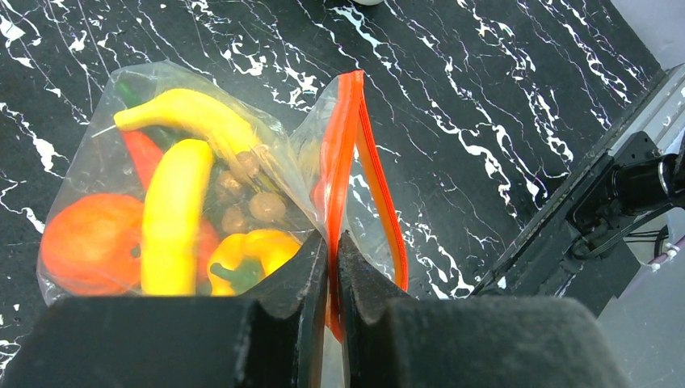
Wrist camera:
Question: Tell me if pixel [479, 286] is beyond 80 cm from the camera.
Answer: no

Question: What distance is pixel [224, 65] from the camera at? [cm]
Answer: around 33.4 cm

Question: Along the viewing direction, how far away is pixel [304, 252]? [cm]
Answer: around 11.8 cm

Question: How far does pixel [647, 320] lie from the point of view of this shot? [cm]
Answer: around 42.3 cm

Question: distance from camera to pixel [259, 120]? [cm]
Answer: around 33.1 cm

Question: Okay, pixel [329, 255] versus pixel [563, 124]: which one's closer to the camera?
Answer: pixel [329, 255]

